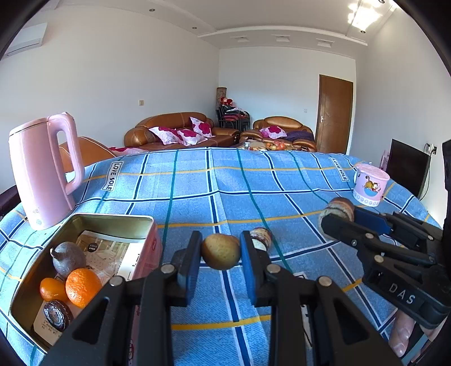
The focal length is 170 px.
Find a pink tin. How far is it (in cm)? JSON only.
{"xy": [368, 186], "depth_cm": 29.8}
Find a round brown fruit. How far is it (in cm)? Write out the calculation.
Pixel: (221, 253)
Edge pixels: (220, 233), (220, 270)
Size in the image = 270 − 233 = 37 px
Real size ≈ 2.4 cm
Depth = focal length × real size / size in the image = 170 × 2.4 / 37 = 11.0 cm
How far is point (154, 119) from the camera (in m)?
2.388
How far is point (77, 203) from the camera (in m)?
0.297
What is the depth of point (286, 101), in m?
3.528
